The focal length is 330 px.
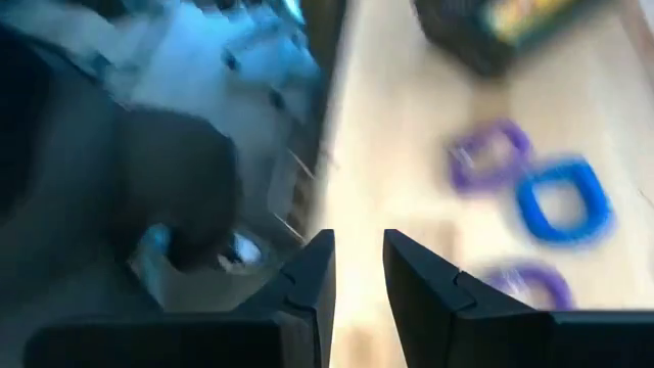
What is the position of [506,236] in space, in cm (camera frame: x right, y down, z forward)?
(10.1, 3.1, 19.3)

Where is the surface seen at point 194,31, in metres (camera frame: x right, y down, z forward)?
(-0.770, -0.838, 1.811)

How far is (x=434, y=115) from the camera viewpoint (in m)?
0.244

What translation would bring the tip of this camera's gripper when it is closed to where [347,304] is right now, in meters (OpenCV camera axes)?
(-0.002, 0.053, 0.087)

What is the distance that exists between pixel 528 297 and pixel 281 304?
0.545 feet

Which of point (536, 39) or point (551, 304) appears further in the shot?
point (536, 39)

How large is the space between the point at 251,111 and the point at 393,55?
122.3cm

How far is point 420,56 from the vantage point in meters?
0.273

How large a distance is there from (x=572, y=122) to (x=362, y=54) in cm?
16.9

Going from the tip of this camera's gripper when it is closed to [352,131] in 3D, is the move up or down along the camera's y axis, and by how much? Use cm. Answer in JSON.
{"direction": "up", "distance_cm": 5.8}

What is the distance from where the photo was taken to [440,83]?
25.6cm

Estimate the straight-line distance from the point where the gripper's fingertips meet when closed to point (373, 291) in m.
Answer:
0.099

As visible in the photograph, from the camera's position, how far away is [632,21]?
241 mm

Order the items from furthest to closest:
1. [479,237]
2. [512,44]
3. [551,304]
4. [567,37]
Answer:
1. [567,37]
2. [512,44]
3. [479,237]
4. [551,304]

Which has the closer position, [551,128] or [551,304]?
[551,304]

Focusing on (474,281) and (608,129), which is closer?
(474,281)

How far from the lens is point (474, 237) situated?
19.7cm

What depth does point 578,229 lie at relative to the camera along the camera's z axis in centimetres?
18.0

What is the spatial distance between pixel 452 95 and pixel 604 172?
0.108 metres

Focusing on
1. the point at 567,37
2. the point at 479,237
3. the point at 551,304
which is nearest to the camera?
the point at 551,304

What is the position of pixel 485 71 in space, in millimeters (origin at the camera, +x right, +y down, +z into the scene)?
(109, -81, 237)

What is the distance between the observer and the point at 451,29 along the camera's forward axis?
231 millimetres

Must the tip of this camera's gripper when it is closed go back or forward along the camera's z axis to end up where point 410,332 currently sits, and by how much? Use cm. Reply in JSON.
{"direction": "back", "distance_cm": 2.9}

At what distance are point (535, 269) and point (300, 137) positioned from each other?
0.180m

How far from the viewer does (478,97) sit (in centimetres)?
24.3

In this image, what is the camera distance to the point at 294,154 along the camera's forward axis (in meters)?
0.256

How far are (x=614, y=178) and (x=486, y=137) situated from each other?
0.245 ft
